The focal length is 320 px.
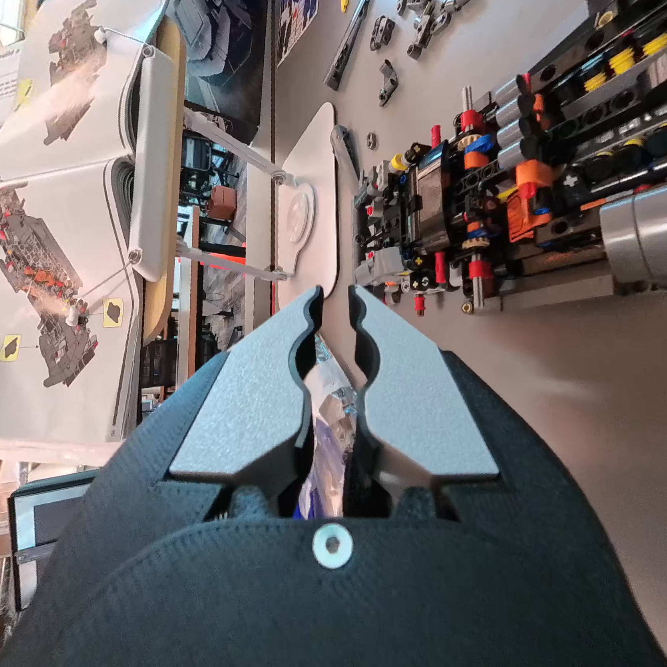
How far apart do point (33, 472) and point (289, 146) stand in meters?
5.816

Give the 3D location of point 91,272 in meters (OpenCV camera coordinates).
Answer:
(-0.211, -0.054, 0.282)

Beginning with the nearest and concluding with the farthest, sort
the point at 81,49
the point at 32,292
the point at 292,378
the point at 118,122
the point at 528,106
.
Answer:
the point at 292,378 → the point at 528,106 → the point at 118,122 → the point at 32,292 → the point at 81,49

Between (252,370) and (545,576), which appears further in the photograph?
(252,370)

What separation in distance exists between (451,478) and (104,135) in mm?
365

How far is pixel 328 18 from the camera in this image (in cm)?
36.5

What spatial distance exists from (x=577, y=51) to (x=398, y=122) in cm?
15.2

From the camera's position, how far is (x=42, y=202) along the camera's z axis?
276 mm

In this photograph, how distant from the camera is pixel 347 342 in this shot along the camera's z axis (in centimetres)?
30.9

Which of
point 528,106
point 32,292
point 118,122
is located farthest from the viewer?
point 32,292

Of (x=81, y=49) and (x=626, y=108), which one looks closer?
(x=626, y=108)

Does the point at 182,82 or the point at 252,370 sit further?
the point at 182,82

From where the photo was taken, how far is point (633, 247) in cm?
9.1

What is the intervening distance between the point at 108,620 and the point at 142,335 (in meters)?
0.278

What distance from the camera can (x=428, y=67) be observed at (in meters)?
0.224

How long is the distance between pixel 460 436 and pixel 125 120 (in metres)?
0.348

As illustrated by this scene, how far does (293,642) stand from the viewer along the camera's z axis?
0.042 meters

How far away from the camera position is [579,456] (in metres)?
0.141

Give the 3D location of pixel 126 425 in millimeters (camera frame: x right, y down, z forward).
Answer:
(-168, 74, 267)

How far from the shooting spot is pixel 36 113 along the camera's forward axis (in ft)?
1.010

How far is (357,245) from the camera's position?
0.230m

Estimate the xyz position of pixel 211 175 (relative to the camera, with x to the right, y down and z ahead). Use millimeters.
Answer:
(-1702, -2228, 4446)

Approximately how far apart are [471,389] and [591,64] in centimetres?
12.7
